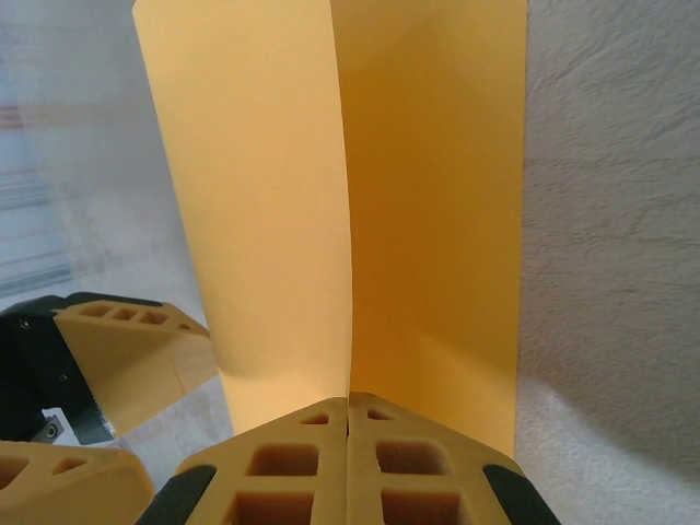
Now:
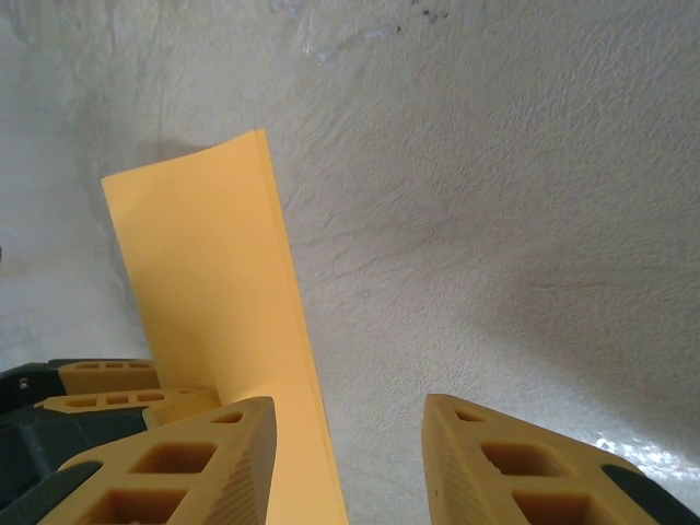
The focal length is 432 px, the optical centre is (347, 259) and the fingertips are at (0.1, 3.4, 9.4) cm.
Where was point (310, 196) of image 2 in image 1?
[634, 65]
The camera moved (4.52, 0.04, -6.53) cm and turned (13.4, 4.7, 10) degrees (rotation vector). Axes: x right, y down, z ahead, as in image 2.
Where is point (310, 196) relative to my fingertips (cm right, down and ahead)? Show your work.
Match in image 1: (634, 65)
Lens distortion: small
Corrected for the turn = (634, 65) rotated by (-13.4, -4.7, -10) degrees = (541, 145)
Parallax in x = 541 − 310 = 231 px
Pixels from centre = 541 − 347 = 194 px
Depth = (focal length × move right − pixels from centre × move ahead) ÷ parallax = (432 × 4.52 − 194 × (-6.53)) ÷ 231 = (1952.64 − (-1266.82)) ÷ 231 = 3219.46 ÷ 231 = 13.9 cm
Right of the camera = (x − centre x) × depth ÷ focal length = (310 − 347) × 13.9 ÷ 432 = -1.2 cm
Down from the camera = (y − centre y) × depth ÷ focal length = (196 − 259) × 13.9 ÷ 432 = -2.0 cm
Offset = (right, down, depth) − fingertips = (-1.2, -2.0, 13.9) − (0.1, 3.4, 9.4) = (-1.3, -5.4, 4.5) cm
Would the fingertips close on that exact spot? no
